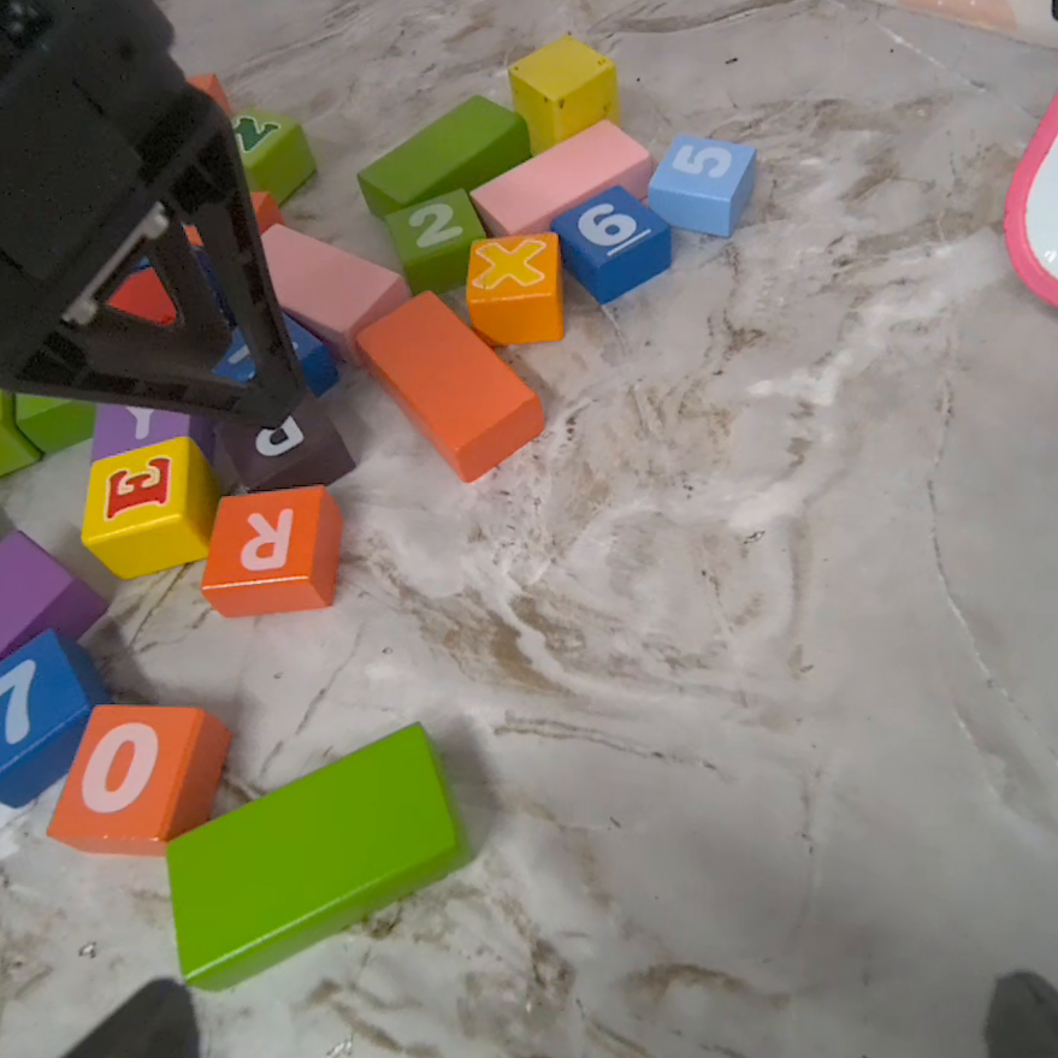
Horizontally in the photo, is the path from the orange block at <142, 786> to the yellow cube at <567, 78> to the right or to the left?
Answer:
Right.
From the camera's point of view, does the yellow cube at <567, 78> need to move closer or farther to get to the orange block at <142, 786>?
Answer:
Closer.
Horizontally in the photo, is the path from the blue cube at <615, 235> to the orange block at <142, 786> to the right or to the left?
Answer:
Left.
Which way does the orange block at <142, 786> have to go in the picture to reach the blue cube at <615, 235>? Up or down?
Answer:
Up.
